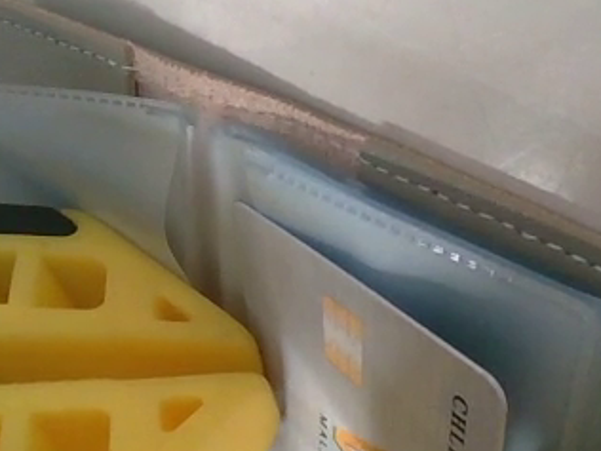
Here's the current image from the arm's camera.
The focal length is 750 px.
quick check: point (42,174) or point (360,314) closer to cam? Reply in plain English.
Point (360,314), by the look of it.
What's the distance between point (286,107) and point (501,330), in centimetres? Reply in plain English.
roughly 4.3 centimetres
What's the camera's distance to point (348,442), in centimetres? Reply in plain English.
Roughly 10.7 centimetres.
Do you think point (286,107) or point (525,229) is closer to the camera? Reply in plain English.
Point (525,229) is closer to the camera.
